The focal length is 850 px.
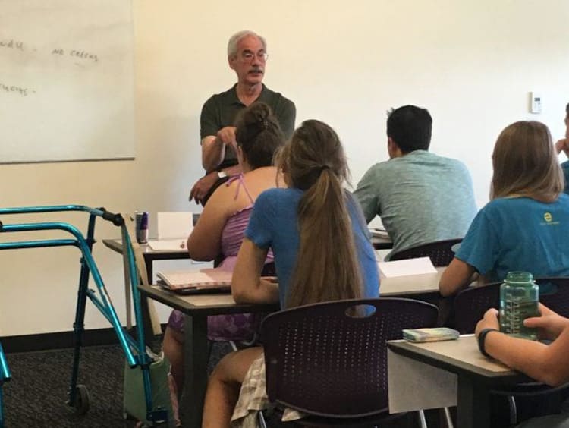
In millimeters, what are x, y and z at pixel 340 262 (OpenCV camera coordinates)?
(149, 129, 2277)

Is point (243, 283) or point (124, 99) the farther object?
point (124, 99)

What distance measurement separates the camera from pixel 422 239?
3.37 metres

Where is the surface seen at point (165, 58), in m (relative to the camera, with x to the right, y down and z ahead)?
(-0.65, -0.86, 4.69)

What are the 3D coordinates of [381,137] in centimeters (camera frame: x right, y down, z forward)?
(59, -47, 523)

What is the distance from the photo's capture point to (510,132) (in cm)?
253

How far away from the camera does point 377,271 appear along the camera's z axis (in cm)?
242

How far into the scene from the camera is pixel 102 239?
4625 mm

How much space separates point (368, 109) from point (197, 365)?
9.97 feet

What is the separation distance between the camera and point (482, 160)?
550 cm

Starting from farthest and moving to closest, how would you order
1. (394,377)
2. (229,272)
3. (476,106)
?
(476,106) > (229,272) > (394,377)

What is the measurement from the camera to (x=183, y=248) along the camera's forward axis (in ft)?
11.2

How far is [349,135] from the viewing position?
16.9 ft

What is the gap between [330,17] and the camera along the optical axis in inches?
198

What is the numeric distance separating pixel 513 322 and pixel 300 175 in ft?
2.78

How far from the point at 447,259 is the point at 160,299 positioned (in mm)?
1212

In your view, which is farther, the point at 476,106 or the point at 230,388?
the point at 476,106

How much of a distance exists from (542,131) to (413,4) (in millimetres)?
2909

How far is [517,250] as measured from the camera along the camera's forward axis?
2463mm

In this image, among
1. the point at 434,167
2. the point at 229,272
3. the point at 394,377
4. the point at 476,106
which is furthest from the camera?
the point at 476,106

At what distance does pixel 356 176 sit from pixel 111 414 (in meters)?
2.34

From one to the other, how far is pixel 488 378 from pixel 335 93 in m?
3.70

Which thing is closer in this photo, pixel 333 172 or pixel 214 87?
pixel 333 172
